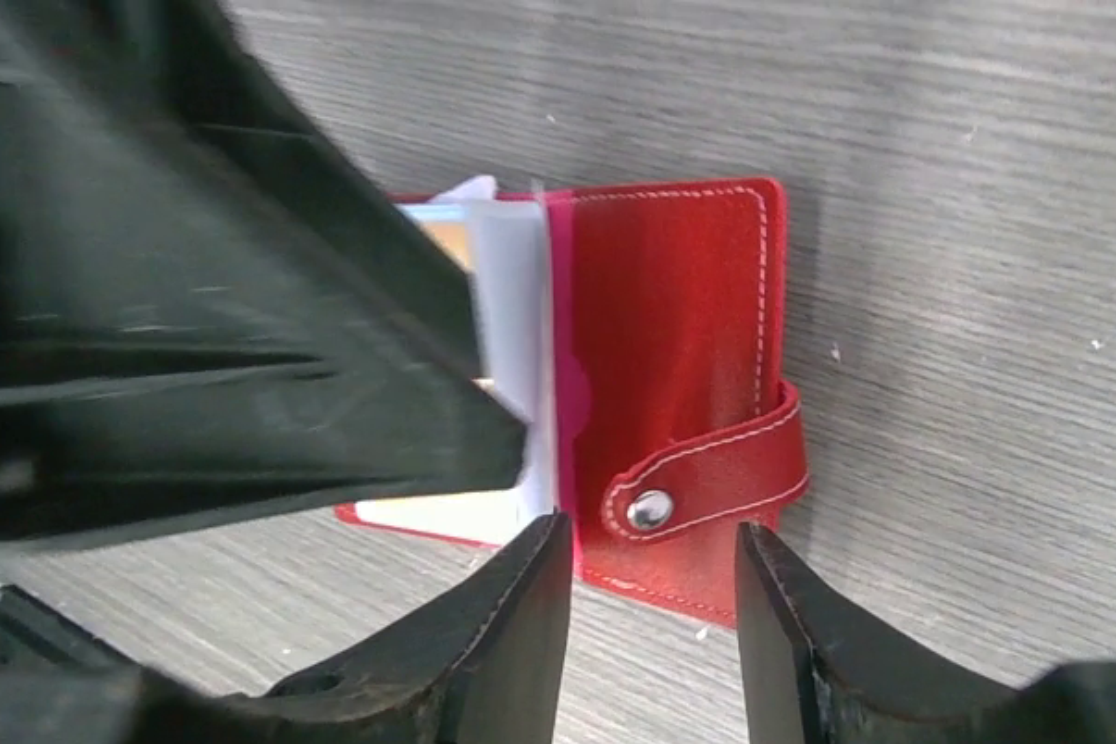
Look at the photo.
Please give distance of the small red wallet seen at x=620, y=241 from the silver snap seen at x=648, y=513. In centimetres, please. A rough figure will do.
Approximately 6 cm.

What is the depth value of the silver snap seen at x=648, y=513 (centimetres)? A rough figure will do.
Approximately 17 cm.

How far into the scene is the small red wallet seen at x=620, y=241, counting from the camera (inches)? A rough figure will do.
Approximately 7 in.

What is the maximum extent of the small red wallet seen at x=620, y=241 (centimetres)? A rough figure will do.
Approximately 10 cm.

